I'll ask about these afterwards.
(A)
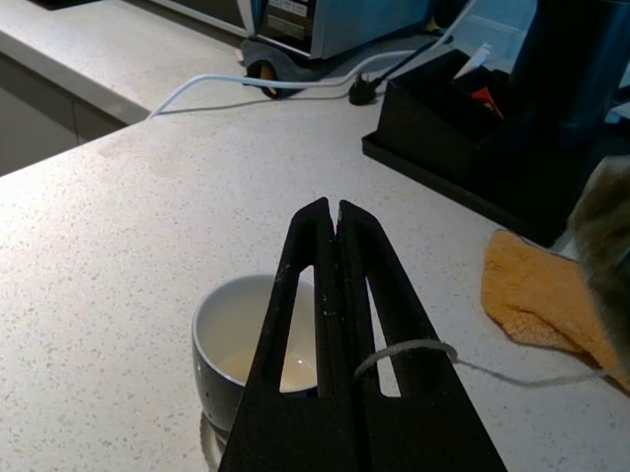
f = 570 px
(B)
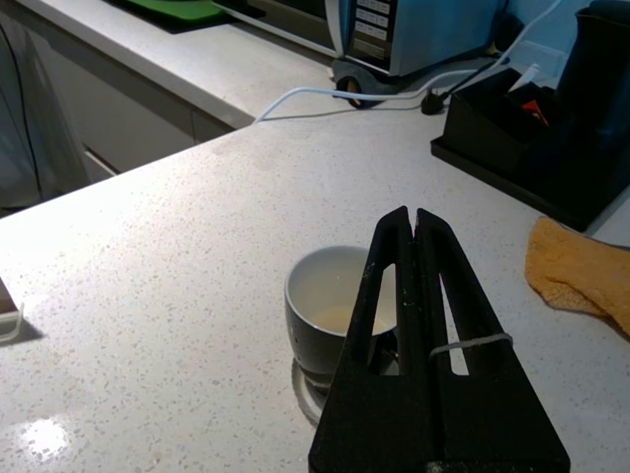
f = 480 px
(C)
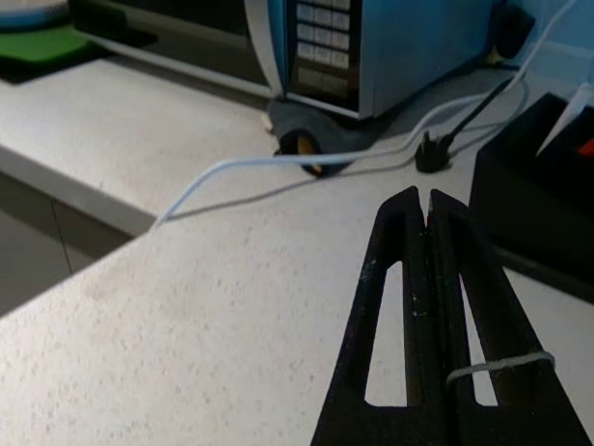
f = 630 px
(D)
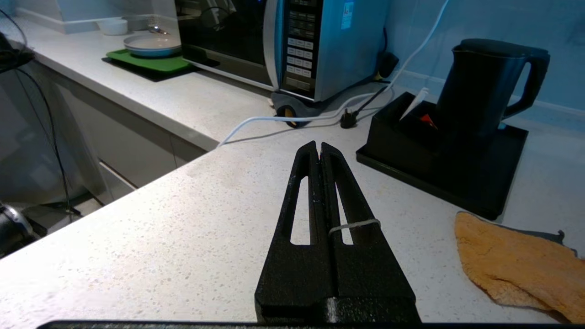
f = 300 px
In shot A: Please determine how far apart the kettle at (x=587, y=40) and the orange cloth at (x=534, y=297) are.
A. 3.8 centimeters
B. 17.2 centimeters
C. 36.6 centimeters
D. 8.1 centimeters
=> C. 36.6 centimeters
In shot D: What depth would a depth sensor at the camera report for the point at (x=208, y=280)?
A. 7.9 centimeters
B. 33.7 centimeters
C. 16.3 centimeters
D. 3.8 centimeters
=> B. 33.7 centimeters
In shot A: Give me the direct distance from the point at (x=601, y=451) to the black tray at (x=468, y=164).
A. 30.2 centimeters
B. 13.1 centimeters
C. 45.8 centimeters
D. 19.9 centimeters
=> A. 30.2 centimeters
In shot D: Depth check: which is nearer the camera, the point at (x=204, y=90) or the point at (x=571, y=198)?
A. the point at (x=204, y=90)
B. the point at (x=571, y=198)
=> B. the point at (x=571, y=198)
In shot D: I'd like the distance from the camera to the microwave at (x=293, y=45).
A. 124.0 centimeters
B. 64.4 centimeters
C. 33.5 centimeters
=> B. 64.4 centimeters
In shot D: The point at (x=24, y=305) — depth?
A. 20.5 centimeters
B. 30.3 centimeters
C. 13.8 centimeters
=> B. 30.3 centimeters
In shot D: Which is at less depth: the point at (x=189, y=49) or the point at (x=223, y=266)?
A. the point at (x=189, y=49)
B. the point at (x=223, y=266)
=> B. the point at (x=223, y=266)
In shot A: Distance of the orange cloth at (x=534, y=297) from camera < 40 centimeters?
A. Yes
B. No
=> B. No
